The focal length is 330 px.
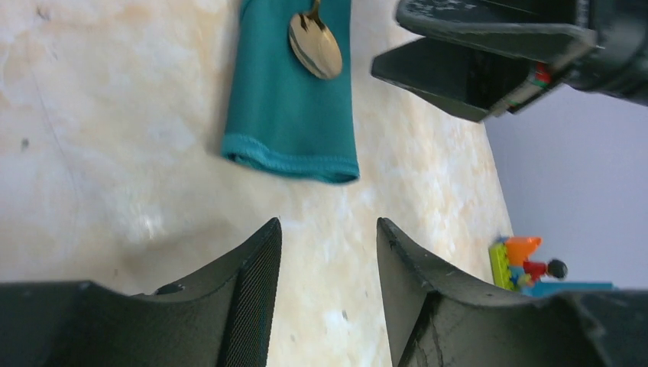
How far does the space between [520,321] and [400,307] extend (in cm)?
5.7

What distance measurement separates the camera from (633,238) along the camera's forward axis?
486 mm

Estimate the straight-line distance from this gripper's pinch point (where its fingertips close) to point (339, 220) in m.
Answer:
0.070

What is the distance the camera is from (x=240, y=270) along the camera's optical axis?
8.8 cm

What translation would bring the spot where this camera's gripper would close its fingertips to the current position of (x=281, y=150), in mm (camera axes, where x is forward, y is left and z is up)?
(23, 25, 37)

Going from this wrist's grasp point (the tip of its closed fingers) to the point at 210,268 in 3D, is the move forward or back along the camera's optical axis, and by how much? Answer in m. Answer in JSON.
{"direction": "back", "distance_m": 0.059}

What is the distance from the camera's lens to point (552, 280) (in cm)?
42.6

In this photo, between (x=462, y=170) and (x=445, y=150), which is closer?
(x=445, y=150)

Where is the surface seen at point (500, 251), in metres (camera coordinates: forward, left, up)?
(0.428, -0.224, -0.088)

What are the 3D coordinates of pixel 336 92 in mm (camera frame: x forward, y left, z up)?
(199, -4, 55)

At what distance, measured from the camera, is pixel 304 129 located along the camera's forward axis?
0.183 metres

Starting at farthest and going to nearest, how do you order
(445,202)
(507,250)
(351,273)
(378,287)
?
(507,250), (445,202), (378,287), (351,273)

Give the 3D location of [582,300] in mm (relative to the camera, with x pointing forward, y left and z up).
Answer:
(32, -25, -12)

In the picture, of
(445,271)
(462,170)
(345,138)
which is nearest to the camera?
(445,271)

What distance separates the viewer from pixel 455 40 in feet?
0.520

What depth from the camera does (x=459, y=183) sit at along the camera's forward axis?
0.377 meters

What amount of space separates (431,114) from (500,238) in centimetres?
24.0

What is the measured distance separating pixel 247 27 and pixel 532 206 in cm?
54.7

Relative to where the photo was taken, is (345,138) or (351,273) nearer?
(345,138)

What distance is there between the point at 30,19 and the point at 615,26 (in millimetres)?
260

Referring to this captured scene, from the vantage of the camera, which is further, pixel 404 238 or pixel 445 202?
pixel 445 202

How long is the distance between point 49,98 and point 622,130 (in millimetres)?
585

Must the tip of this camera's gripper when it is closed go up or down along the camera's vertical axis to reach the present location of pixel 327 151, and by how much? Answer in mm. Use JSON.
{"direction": "up", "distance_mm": 37}

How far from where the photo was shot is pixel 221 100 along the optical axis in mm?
164

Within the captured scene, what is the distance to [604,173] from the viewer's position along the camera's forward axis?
46.8 centimetres

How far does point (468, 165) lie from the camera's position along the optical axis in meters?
0.406

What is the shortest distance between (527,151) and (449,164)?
0.752ft
